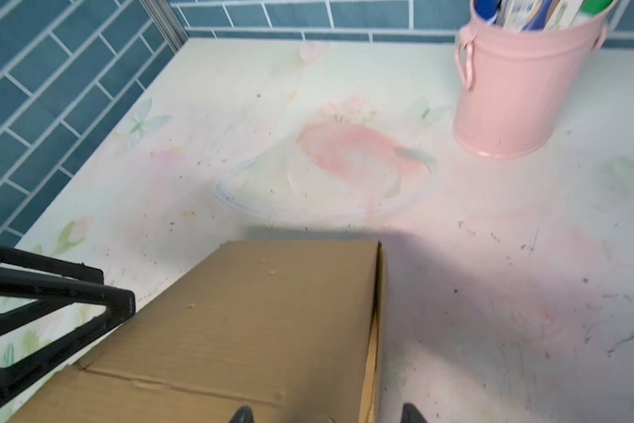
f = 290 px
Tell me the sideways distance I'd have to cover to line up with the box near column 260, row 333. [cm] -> 3.2 centimetres left to line up with the box near column 260, row 333.
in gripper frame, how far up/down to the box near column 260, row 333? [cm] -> For the arm to point straight at the box near column 260, row 333, its up/down shift in the gripper's own frame is 2.3 centimetres down.
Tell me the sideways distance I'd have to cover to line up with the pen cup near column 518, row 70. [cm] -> 15.5 centimetres right to line up with the pen cup near column 518, row 70.
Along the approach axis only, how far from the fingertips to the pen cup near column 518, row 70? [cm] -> 19.9 centimetres from the fingertips.
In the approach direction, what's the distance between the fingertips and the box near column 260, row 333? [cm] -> Approximately 6.5 centimetres.
